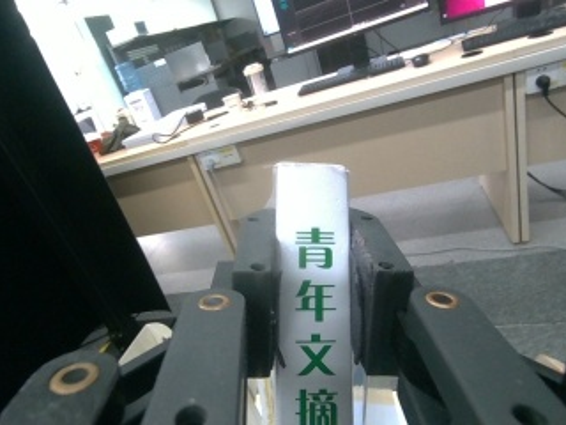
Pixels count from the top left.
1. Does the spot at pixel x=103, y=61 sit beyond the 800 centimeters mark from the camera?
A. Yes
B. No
B.
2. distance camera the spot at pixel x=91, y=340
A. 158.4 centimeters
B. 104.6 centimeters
A.
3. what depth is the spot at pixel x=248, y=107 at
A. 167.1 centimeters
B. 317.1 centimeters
A.
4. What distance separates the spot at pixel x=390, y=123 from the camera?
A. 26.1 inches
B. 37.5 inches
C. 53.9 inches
C.
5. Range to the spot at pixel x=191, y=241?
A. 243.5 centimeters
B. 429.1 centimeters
A.
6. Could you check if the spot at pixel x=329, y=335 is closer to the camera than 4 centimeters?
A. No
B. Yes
A.
